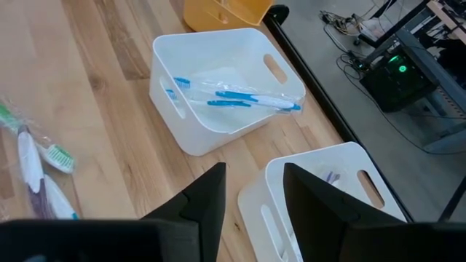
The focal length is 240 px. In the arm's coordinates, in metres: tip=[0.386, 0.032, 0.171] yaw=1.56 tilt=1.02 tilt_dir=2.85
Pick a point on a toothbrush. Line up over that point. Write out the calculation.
Toothbrush: pixel (30, 160)
Where the gripper would land: (169, 238)
Offset right in the picture ≈ -0.141 m
Offset up in the picture ≈ 0.052 m
Picture right, in the arm's axes = (cos(yaw), sin(yaw)) = (cos(1.56), sin(1.56)) = (0.011, 1.000)
Picture up, in the arm's axes = (-sin(yaw), cos(yaw)) = (-1.000, 0.011)
Move = offset right · picture right + offset up · picture up = -0.141 · (0.011, 1.000) + 0.052 · (-1.000, 0.011) = (-0.054, -0.140) m
New position = tip + move = (0.386, 0.032) + (-0.054, -0.140) = (0.332, -0.108) m
Distance to move = √((-0.054)² + (-0.140)²) = 0.150 m
Lined up already (within 0.02 m)? 0.150 ≥ 0.02, so no
